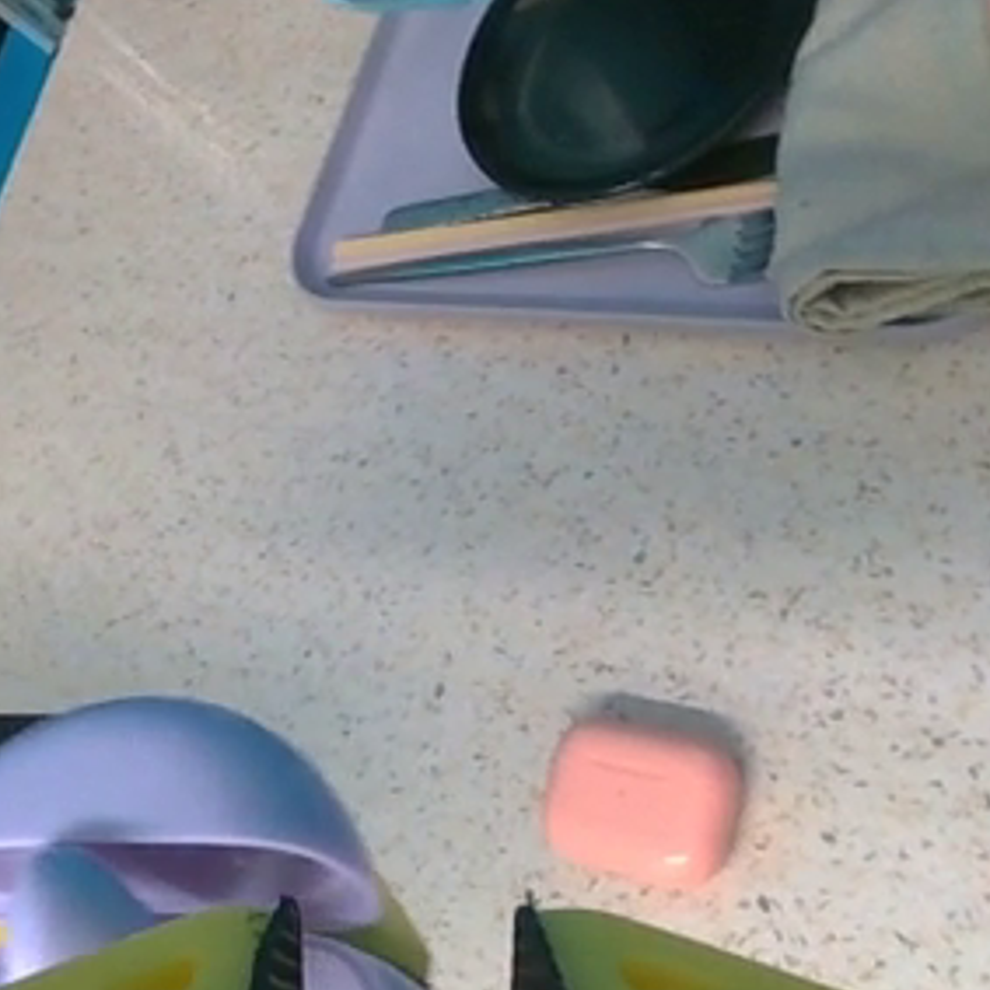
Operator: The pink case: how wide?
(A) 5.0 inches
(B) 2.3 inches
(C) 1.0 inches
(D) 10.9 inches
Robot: B
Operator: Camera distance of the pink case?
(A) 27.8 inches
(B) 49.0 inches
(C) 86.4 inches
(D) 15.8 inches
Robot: D
